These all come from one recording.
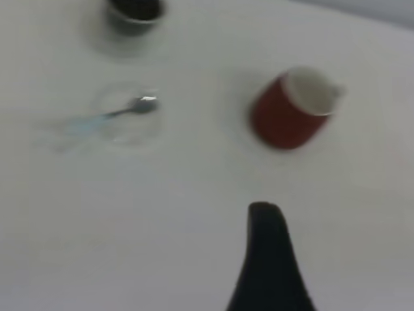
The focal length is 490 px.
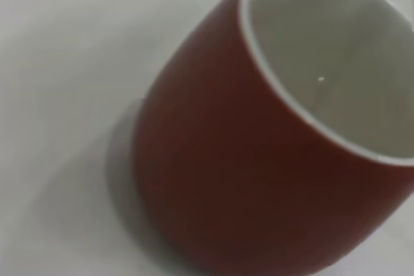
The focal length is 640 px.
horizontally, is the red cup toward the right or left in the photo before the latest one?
Right
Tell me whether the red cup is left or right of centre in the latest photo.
Right
